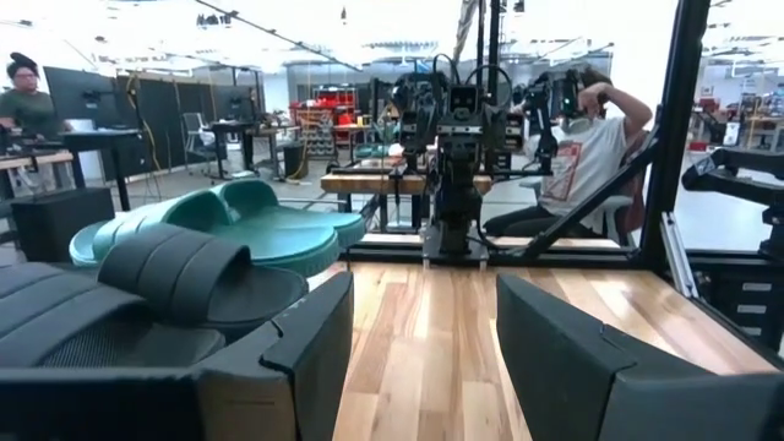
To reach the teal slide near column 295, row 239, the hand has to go left.
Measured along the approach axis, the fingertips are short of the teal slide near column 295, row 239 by 10 in.
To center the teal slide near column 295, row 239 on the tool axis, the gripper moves 4 in left and 3 in down.
